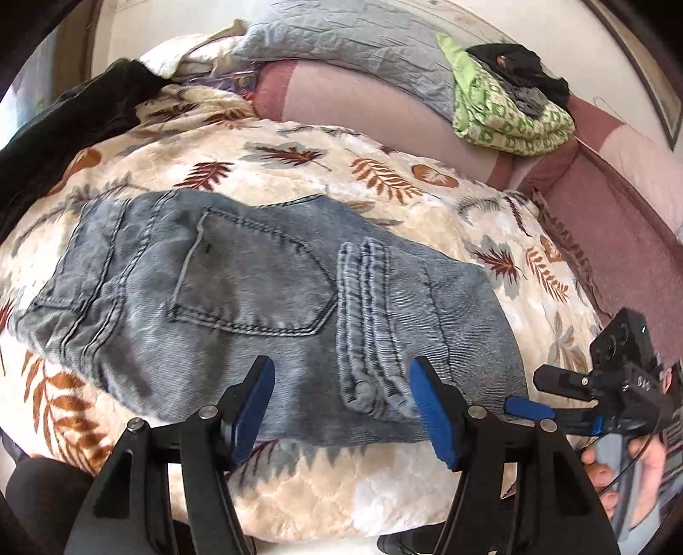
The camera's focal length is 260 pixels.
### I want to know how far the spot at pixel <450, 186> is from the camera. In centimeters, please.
50.8 cm

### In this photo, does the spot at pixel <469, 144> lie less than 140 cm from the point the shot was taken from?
yes

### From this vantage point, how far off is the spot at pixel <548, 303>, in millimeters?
341 mm

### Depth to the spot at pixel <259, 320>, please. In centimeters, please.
16.5 cm

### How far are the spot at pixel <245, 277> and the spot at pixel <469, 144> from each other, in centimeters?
71.7 cm

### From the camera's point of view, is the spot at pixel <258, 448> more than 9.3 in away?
no

